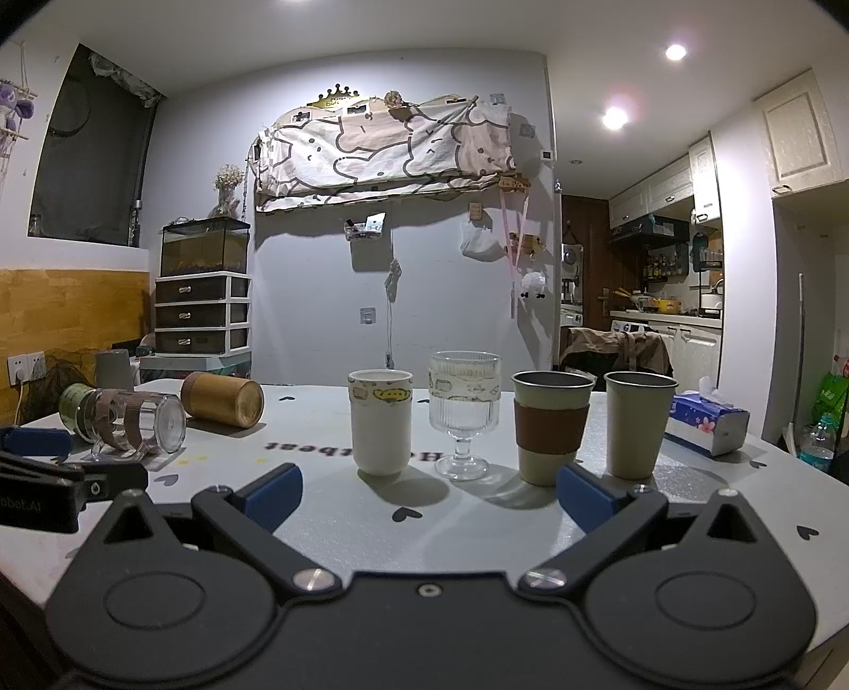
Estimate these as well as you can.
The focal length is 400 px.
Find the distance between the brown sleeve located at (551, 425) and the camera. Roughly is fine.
14 inches
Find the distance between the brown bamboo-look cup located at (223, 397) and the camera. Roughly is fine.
19 inches
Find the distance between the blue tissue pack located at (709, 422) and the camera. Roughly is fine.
16 inches
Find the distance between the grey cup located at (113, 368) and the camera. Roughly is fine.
18 inches
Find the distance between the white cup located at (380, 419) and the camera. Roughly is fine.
15 inches
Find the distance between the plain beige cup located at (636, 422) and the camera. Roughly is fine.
14 inches
